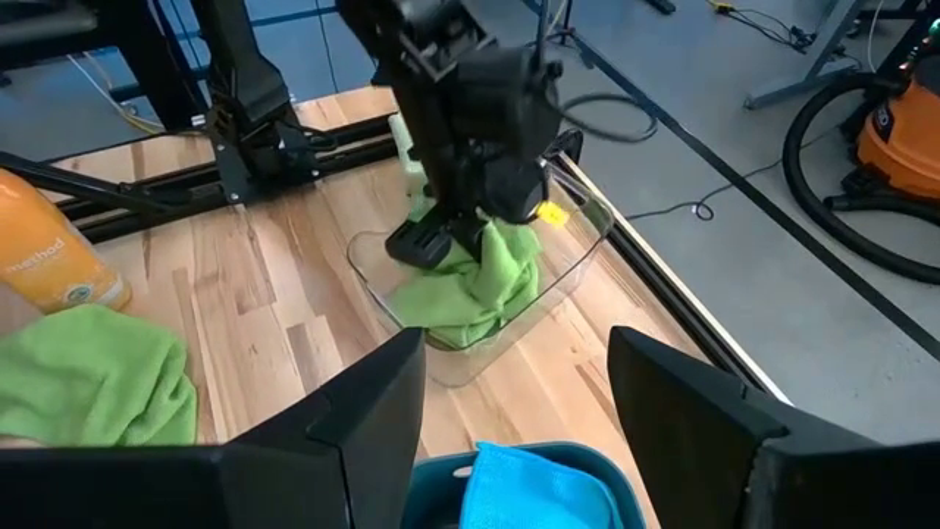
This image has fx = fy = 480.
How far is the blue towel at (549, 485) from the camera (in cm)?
34.0
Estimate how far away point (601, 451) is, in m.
0.465
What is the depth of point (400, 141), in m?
0.594
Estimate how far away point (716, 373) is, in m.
0.081
